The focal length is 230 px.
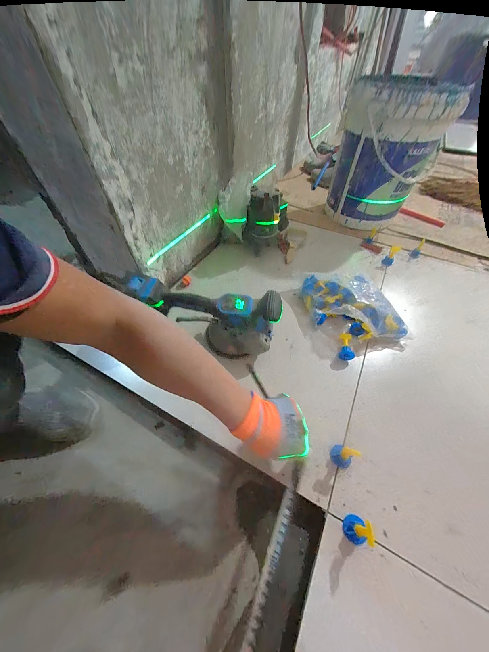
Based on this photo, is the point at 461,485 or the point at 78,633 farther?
the point at 461,485

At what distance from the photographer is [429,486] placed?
36.1 centimetres

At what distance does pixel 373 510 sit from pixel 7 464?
2.011 ft

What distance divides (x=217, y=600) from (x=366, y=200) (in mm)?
978

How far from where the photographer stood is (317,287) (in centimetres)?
58.3

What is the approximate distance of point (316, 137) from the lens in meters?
1.15

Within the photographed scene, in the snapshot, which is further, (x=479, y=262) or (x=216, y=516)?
(x=479, y=262)

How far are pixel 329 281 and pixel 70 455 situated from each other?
66.6 centimetres

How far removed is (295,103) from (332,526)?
133.2 centimetres

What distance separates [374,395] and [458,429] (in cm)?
14.6

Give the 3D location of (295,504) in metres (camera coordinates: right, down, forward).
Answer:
(0.082, 0.284, 0.360)

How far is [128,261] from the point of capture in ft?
1.69

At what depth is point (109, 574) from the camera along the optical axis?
0.32 m

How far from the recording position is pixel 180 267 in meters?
0.63

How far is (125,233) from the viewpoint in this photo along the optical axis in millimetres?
451

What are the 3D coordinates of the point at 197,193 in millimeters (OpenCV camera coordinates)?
(-124, -351, 600)

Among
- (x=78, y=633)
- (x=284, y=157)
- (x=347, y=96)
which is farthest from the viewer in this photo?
(x=347, y=96)

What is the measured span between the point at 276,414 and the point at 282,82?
3.634 ft

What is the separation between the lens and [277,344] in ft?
1.71

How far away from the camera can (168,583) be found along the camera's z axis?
12.53 inches

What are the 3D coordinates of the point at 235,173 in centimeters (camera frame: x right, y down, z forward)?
(-2.8, -45.2, 67.1)

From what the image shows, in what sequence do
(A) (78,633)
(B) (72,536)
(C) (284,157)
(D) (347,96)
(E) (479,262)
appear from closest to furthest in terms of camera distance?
(A) (78,633), (B) (72,536), (E) (479,262), (C) (284,157), (D) (347,96)

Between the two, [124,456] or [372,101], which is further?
[372,101]
